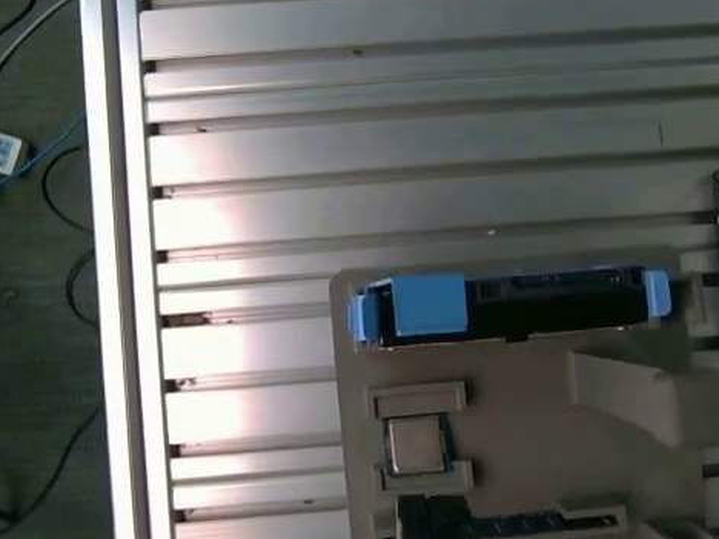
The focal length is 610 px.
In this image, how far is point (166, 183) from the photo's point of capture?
383 millimetres

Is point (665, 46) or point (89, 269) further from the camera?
point (89, 269)

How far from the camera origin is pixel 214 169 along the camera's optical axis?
0.382m

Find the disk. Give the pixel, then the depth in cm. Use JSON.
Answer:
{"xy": [513, 306], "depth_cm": 21.9}

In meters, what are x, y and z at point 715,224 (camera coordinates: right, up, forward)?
(0.224, 0.028, 0.373)

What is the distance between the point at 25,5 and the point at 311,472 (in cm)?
125.7

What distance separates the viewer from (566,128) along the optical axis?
1.242ft

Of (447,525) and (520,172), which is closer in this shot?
(447,525)

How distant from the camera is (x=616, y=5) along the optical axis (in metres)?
0.383

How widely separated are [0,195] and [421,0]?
3.644ft

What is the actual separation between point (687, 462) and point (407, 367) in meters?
0.182

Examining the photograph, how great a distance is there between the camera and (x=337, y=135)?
38.2cm

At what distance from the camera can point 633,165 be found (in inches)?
14.85

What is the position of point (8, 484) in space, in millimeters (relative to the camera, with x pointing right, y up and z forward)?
(-675, -414, 1181)

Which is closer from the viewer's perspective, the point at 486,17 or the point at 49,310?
the point at 486,17

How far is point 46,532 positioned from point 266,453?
1.049 metres

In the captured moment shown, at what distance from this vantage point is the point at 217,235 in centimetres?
38.0

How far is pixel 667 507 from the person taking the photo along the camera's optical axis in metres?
0.357
